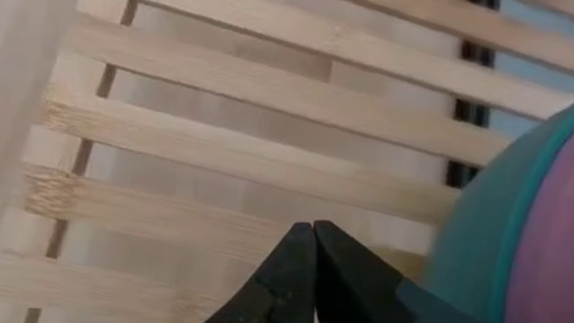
(1) Is the spot at (160, 301) farther from the camera than the spot at (353, 183), or is it the other way around?
Solution: The spot at (353, 183).
(2) Where along the depth axis is the spot at (451, 17), counting from the camera?
Solution: 7.1 in.
(3) As seen in the photo, which lies farther from the camera: the spot at (56, 292) or the spot at (398, 68)?
Solution: The spot at (398, 68).
(4) Is the spot at (462, 274) less than 5.5 in away from where the picture was taken? Reply YES or NO.
Solution: YES.
(5) If you stretched a string from the spot at (56, 292) straight to the spot at (462, 274), how long would it be?
Solution: 4.5 in.
(6) Estimate how far from the lens the spot at (252, 221) is.
Solution: 5.7 in.
(7) I need the actual distance from the spot at (353, 183) to the spot at (160, 301), not the on-screen one.
Solution: 2.9 in.
